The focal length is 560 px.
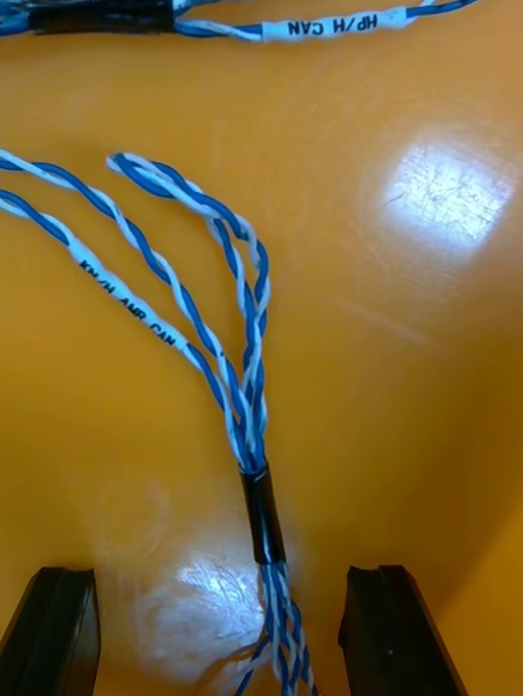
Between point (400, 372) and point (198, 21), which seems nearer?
point (198, 21)

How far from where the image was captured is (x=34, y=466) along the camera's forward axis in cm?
9.2

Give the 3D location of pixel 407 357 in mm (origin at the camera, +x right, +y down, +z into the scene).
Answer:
(25, 2, 98)

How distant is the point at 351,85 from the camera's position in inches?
3.15

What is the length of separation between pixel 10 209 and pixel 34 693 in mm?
67

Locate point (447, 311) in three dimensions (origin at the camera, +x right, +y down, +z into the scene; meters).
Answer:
(0.031, -0.006, 0.097)

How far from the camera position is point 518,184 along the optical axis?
0.091m

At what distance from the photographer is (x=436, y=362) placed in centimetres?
10.0

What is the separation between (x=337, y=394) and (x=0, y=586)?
0.228 ft

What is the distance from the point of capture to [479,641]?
0.125 metres

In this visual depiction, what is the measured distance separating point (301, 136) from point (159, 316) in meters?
0.035

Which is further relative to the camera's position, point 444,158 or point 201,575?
point 201,575

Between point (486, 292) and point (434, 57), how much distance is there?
3.9 centimetres

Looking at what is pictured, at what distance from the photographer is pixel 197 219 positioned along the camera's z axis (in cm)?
8.3

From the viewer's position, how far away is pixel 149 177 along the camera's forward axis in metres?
0.078

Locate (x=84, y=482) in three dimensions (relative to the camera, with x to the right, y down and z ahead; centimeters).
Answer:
(-3.0, 2.3, 9.5)

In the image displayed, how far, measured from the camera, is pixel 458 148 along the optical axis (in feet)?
0.284

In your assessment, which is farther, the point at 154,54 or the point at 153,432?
the point at 153,432

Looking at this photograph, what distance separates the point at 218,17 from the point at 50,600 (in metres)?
0.092

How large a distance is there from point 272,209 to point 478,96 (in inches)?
1.41

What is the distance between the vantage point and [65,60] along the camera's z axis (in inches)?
2.81
